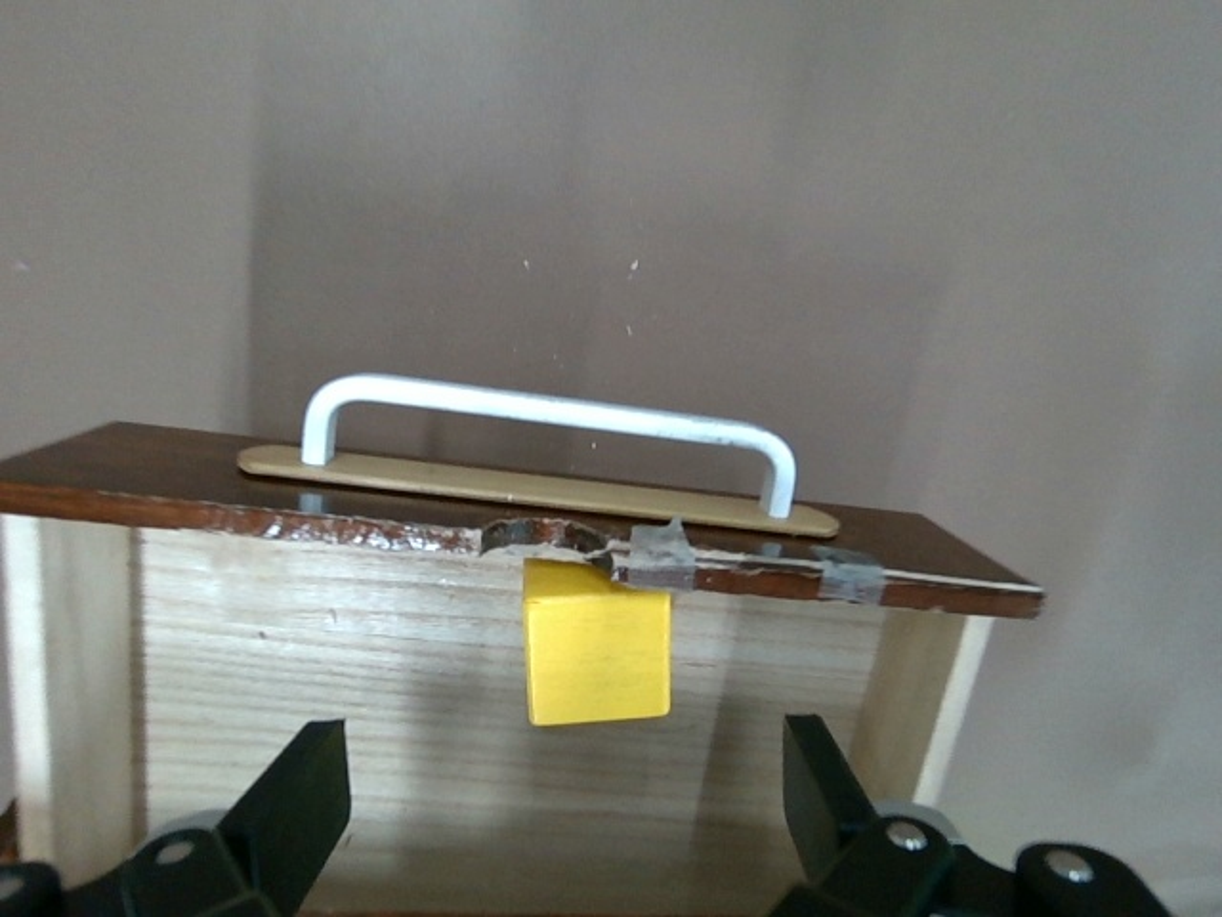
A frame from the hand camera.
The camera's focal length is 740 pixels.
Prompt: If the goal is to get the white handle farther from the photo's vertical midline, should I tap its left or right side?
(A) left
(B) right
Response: (B) right

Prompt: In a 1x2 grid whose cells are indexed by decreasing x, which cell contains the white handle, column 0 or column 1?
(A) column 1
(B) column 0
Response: (A) column 1

